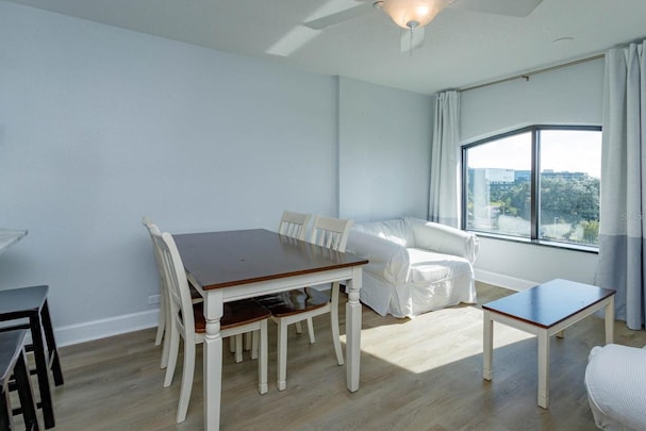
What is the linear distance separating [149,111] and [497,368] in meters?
3.21

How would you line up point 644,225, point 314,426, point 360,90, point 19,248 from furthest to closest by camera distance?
point 360,90 > point 644,225 > point 19,248 > point 314,426

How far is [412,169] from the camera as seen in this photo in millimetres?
4581

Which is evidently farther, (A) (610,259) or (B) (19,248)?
(A) (610,259)

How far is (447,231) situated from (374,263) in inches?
43.6

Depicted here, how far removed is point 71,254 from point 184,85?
1.61 m

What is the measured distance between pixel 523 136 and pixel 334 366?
339 cm

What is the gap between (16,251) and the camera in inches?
94.4

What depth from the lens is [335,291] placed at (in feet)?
7.33

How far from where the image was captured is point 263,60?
3291 mm

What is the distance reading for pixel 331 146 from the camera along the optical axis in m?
3.83

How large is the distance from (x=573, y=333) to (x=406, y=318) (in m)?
1.32

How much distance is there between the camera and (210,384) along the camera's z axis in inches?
60.0

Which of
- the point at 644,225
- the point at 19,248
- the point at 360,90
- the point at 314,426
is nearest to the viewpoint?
the point at 314,426

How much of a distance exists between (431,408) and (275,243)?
139cm

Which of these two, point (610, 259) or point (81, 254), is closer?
point (81, 254)

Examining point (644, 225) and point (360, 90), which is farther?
point (360, 90)

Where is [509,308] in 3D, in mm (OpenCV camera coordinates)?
(1142, 567, 2113)

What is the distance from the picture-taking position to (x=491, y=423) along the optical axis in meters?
1.75

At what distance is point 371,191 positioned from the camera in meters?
4.18

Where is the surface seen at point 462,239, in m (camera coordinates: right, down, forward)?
(1.48, 0.26, 3.66)

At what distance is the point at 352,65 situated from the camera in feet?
11.3

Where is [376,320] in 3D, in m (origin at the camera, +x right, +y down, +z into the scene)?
(0.47, 0.94, 3.06)
